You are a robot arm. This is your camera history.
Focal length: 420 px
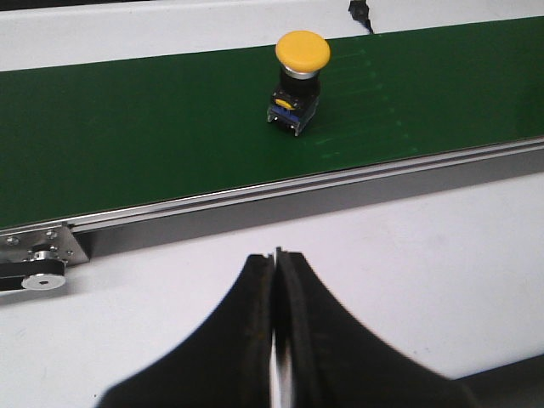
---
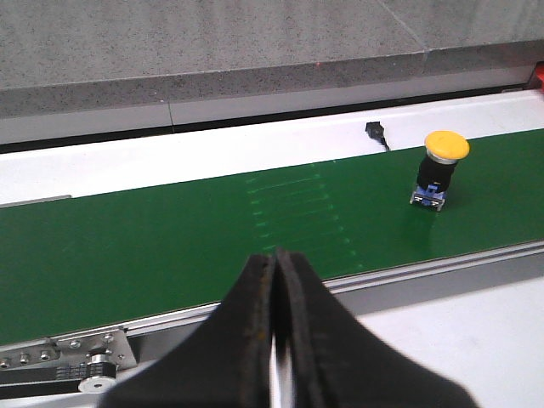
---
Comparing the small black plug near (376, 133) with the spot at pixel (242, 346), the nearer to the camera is the spot at pixel (242, 346).
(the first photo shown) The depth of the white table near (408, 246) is 14.8 in.
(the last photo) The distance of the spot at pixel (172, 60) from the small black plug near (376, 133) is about 12.0 in.
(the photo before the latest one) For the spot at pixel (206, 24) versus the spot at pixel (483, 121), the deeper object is the spot at pixel (206, 24).
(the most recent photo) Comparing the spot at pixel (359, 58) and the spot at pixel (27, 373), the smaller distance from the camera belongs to the spot at pixel (27, 373).
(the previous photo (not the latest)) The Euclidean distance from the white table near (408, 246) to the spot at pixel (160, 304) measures 8.6 in.
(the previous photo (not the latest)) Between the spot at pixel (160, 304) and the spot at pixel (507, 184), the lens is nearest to the spot at pixel (160, 304).
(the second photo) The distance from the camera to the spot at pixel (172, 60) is 22.5 in.
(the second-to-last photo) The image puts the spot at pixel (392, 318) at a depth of 13.4 in.
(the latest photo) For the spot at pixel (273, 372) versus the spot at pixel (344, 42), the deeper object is the spot at pixel (344, 42).
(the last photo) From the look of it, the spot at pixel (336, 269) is 14.3 in from the camera.
